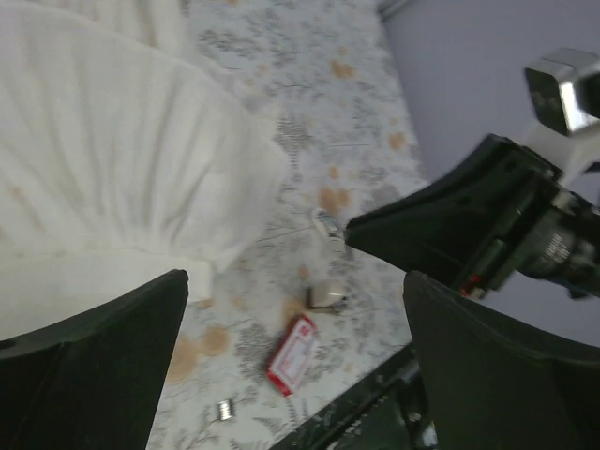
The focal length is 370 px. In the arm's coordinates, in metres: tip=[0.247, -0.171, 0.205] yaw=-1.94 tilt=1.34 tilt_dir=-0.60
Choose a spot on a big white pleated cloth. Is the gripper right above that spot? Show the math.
Big white pleated cloth: at (142, 166)
Going straight down, the gripper lands at: (116, 319)
Gap right in the picture ~ -0.012 m (as if seen from straight overhead; perspective puts the point's pixel right of the landing spot)
Gap up in the picture ~ 0.116 m
Picture right, in the arm's axes = (cos(yaw), sin(yaw)) = (cos(-1.94), sin(-1.94)) = (-0.361, -0.933)
Picture up, in the arm's axes = (-sin(yaw), cos(yaw)) = (0.933, -0.361)
Move = gap right * picture right + gap up * picture up = -0.012 * (-0.361, -0.933) + 0.116 * (0.933, -0.361) = (0.113, -0.031) m
Goal = tip + move = (0.247, -0.171) + (0.113, -0.031) = (0.360, -0.202) m
Length of the move = sqrt(0.113**2 + (-0.031)**2) = 0.117 m
Lined up (within 0.02 m)? 0.117 >= 0.02, so no
